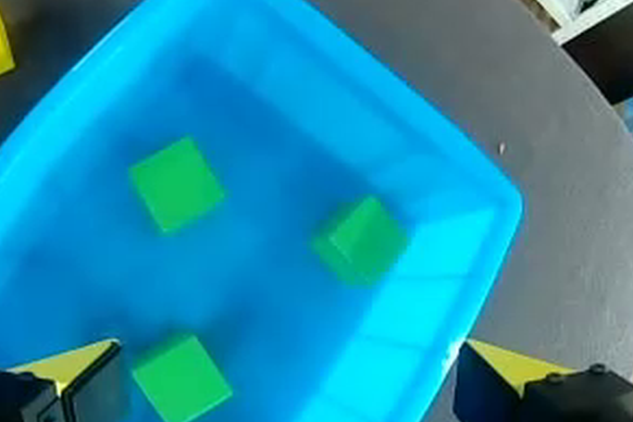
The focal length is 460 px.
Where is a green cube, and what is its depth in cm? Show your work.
Location: (179, 190)
Edge pixels: (159, 153), (195, 218)
Size in pixels = √((195 - 159)² + (218 - 153)²) = 74 px
Actual size ≈ 2.9 cm
Distance from the camera = focal length × actual size / size in pixels = 460 × 2.9 / 74 = 18.0 cm
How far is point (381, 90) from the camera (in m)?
0.176
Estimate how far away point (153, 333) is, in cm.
18.6
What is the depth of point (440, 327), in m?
0.162
